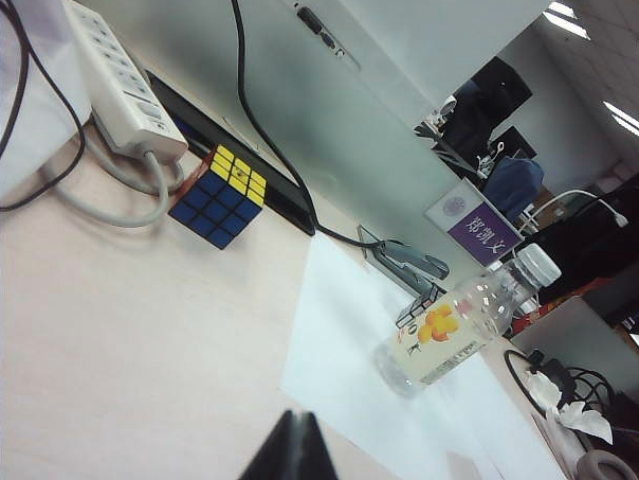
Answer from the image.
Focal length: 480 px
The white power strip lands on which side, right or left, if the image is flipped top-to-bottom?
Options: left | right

left

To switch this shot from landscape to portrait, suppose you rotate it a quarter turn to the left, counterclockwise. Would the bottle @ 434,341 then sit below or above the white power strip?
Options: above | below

above

